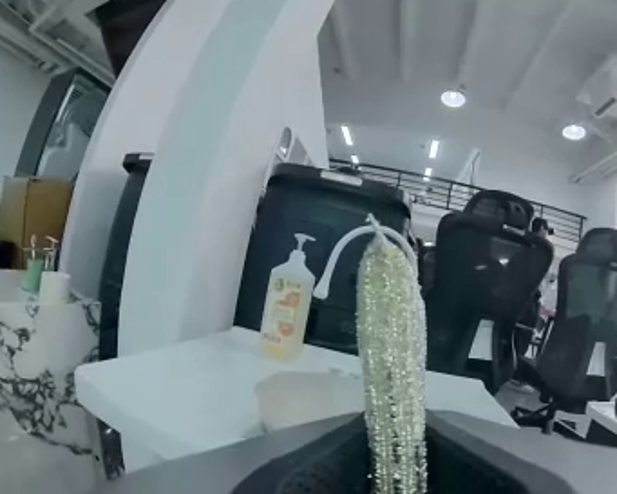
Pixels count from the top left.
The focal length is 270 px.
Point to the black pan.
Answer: I don't see any black pan in this image.
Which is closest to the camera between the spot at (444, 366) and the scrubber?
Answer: The scrubber is closest.
